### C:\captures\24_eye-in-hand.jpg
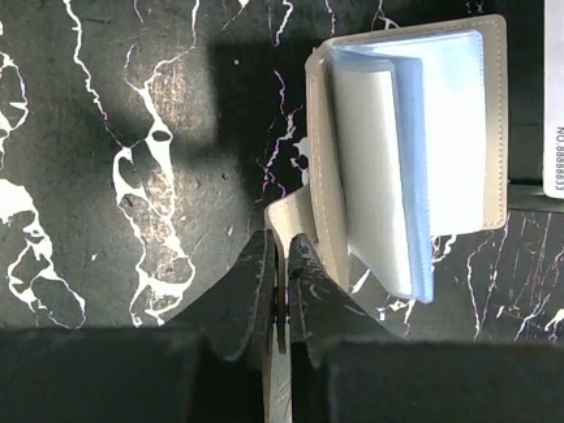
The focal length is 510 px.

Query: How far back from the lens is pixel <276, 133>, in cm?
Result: 22.7 cm
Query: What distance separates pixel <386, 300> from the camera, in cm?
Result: 28.8 cm
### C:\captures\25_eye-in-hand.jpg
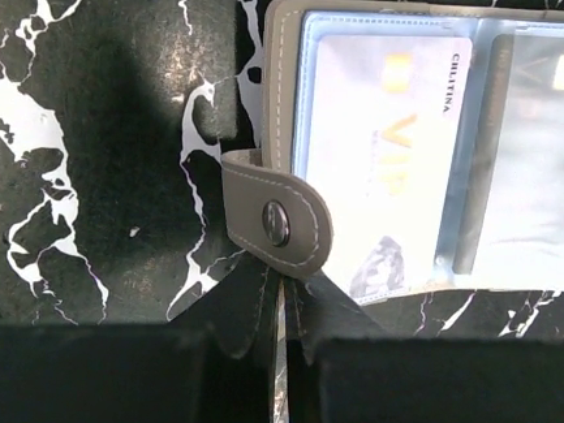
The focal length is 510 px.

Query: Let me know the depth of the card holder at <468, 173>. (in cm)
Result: 16.9 cm
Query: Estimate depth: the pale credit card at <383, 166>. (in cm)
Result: 15.5 cm
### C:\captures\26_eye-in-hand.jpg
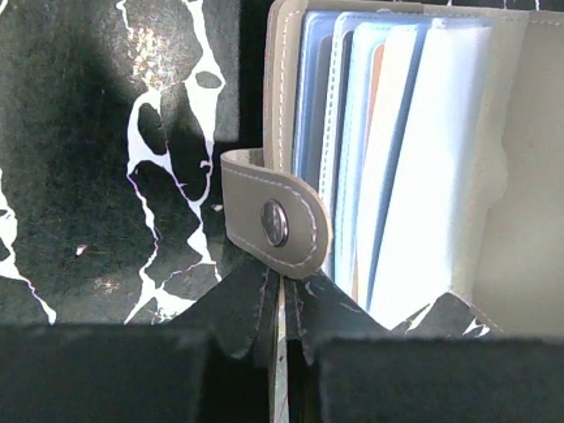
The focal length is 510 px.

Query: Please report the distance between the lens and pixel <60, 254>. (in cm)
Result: 13.6 cm
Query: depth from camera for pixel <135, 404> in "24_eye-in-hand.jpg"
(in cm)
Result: 3.2 cm
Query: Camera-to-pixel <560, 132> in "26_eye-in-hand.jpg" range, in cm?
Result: 15.0 cm
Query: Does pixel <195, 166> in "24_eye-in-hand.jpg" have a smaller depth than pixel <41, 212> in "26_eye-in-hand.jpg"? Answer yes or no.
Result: No
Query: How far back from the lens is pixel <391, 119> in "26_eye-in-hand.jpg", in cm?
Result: 14.5 cm
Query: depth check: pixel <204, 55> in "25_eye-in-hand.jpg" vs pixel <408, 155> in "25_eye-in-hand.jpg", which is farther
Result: Pixel <408, 155> in "25_eye-in-hand.jpg"
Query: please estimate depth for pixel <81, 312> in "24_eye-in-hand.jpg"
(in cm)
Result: 21.8 cm
